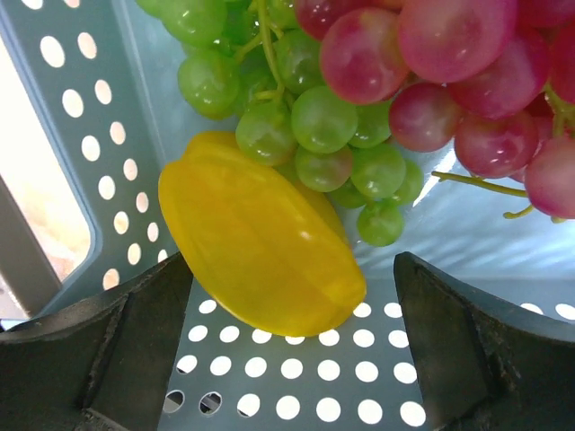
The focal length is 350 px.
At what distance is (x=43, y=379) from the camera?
0.204 ft

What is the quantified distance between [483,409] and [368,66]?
83mm

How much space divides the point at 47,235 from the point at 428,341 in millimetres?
195

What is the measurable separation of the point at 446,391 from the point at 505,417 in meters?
0.03

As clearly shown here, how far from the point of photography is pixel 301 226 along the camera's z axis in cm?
12.0

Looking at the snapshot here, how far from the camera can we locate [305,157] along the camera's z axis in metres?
0.12

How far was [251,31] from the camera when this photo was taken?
0.12 metres

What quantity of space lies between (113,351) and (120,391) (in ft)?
0.04

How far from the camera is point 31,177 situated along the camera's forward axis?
0.17 meters

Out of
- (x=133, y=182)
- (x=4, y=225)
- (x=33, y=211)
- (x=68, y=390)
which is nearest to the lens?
(x=68, y=390)

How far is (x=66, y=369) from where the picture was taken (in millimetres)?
68

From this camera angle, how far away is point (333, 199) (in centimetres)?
15.2

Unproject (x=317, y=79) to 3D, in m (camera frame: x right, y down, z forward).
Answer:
(0.008, -0.043, 0.110)

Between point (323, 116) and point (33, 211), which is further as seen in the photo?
point (33, 211)

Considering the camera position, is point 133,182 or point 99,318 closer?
point 99,318

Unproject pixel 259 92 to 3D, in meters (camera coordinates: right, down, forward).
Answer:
(-0.011, -0.043, 0.120)

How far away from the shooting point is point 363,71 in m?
0.08
